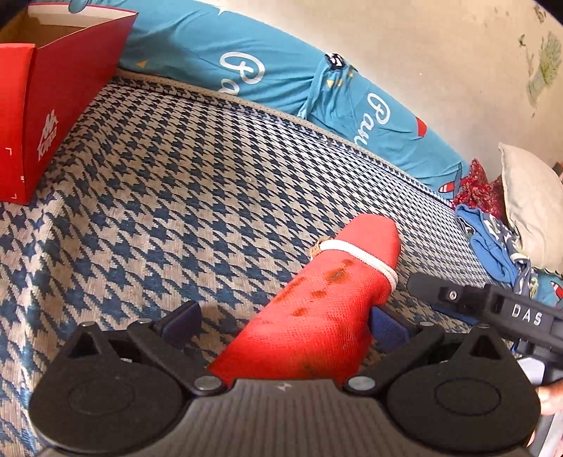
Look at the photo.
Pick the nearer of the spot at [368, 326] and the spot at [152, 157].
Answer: spot at [368, 326]
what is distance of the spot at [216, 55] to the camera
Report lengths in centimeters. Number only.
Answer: 36.2
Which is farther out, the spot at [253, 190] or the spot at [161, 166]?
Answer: spot at [253, 190]
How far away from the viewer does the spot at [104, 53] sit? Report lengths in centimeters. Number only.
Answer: 19.6
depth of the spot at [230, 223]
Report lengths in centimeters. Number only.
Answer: 21.7
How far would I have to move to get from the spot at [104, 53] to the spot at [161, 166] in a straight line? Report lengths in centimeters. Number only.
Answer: 18.5
